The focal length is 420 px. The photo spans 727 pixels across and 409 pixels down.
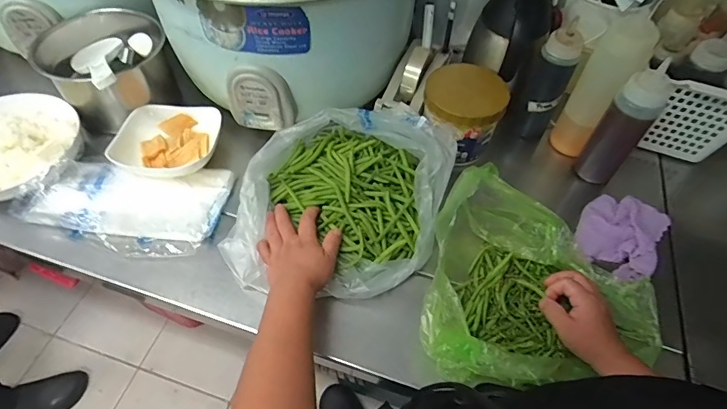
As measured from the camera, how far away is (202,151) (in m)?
0.661

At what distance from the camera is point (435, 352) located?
18.10 inches

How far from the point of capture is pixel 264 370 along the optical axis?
362 mm

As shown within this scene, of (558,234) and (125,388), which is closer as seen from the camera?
(558,234)

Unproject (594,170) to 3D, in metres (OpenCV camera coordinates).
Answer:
(0.361, -0.052, 0.654)

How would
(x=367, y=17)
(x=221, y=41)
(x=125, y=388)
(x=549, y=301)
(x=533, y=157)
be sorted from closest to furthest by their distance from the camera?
(x=549, y=301) → (x=221, y=41) → (x=367, y=17) → (x=533, y=157) → (x=125, y=388)

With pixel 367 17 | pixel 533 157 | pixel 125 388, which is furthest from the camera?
pixel 125 388

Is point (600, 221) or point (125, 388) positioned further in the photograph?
point (125, 388)

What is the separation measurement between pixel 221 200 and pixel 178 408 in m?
0.896

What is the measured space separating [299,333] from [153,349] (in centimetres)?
107.8

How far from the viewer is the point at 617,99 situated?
567 millimetres

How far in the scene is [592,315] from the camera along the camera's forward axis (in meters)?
0.480

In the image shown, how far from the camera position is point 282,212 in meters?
0.559

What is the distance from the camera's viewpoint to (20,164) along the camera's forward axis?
603mm

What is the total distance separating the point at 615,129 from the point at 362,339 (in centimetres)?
45.0

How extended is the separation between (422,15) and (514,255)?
43.9cm

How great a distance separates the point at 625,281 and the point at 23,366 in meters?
1.556

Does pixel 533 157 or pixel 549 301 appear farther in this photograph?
pixel 533 157

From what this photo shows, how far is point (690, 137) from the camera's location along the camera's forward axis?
2.188 ft

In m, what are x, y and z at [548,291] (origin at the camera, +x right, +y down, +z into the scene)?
(0.227, 0.106, 0.515)

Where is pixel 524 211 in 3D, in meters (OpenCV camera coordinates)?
(0.211, 0.009, 0.549)

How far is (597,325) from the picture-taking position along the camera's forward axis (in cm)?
47.3

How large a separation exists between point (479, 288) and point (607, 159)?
0.948 ft
